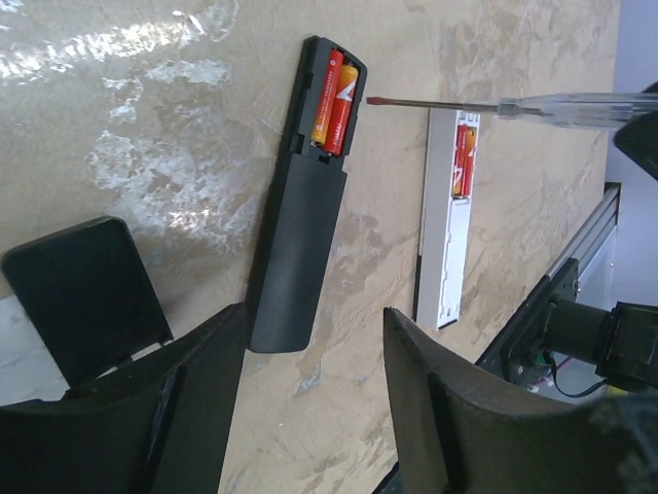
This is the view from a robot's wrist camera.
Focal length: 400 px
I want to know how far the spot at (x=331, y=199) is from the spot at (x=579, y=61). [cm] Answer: ~38.7 cm
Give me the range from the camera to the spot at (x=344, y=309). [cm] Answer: Somewhere near 24.3 cm.
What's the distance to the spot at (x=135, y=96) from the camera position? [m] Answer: Its depth is about 0.142 m.
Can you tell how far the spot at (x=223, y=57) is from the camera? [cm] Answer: It's roughly 16.1 cm from the lens.
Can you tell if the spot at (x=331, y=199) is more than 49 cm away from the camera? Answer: No
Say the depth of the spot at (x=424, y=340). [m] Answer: That's 0.108 m.
